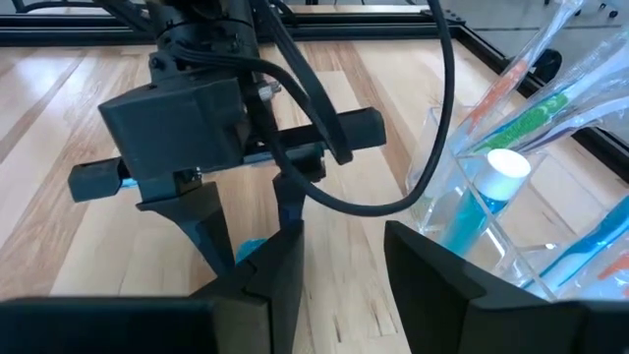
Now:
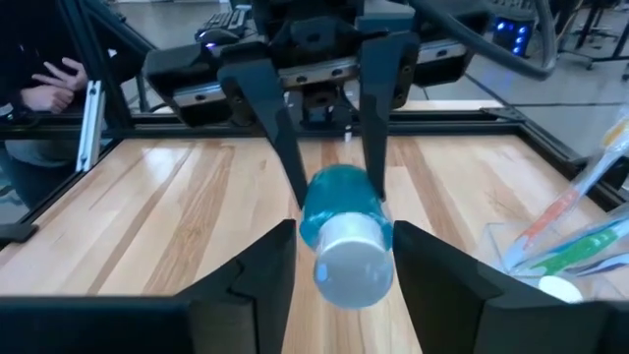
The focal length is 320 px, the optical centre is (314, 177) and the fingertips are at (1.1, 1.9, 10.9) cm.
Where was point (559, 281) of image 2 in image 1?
[507, 152]
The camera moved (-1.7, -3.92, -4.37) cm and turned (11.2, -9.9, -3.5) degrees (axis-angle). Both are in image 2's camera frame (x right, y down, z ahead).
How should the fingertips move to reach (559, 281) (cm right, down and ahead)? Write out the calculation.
In image 1: (507, 152)
Lens distortion: small
Without the rotation = (507, 152) rotated by (-11.2, 9.9, 3.5) degrees = (594, 231)
Parallax in y = 231 − 281 = -50 px
Pixels from centre = 231 − 177 = 54 px
Depth = (focal length × move down − pixels from centre × move ahead) / parallax = (320 × (-3.92) − 54 × (-4.37)) / (-50) = (-1254.4 − (-235.98)) / (-50) = -1018.42 / (-50) = 20.4 cm
Right of the camera ≈ 15.9 cm
Down from the camera ≈ 6.7 cm
From the fingertips = (right, down, depth) − fingertips = (15.9, 6.7, 20.4) − (1.1, 1.9, 10.9) = (14.8, 4.8, 9.5) cm
Between the fingers? no
